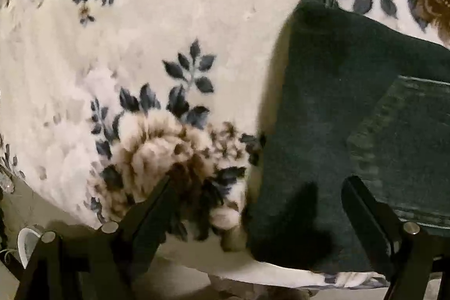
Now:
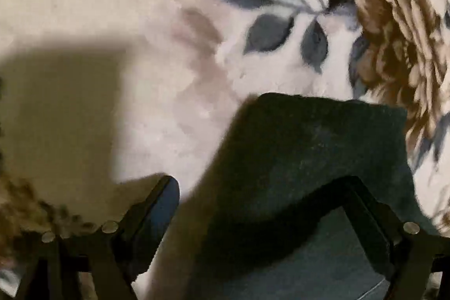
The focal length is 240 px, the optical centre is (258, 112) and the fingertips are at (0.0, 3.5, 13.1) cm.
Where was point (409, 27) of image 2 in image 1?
out of view
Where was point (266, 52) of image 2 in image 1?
[365, 13]
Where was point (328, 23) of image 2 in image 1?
out of view
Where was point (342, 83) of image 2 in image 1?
[411, 22]
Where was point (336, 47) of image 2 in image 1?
[399, 5]
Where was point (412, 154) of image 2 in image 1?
out of view
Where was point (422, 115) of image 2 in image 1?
out of view
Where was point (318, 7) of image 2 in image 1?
out of view
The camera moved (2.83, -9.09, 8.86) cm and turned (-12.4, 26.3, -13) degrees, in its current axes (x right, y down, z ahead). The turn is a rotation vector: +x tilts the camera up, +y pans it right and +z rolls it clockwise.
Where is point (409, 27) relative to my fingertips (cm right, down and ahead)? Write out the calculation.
In image 1: out of view, so can't triangulate
Depth ≈ 15.1 cm
Right of the camera ≈ 11.7 cm
Down from the camera ≈ -6.6 cm
Offset = (right, down, depth) − fingertips = (11.7, -6.6, 15.1) − (0.0, 3.5, 13.1) = (11.7, -10.1, 2.0) cm
Would the fingertips close on that exact spot? no
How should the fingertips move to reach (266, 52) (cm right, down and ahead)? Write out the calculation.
In image 1: (365, 13)
Lens distortion: too large to triangulate
Depth ≈ 11.1 cm
Right of the camera = (x − centre x) × depth / focal length = (266 − 258) × 11.1 / 240 = 0.4 cm
Down from the camera = (y − centre y) × depth / focal length = (52 − 112) × 11.1 / 240 = -2.8 cm
Offset = (right, down, depth) − fingertips = (0.4, -2.8, 11.1) − (0.0, 3.5, 13.1) = (0.4, -6.3, -2.0) cm
Would the fingertips close on that exact spot? no
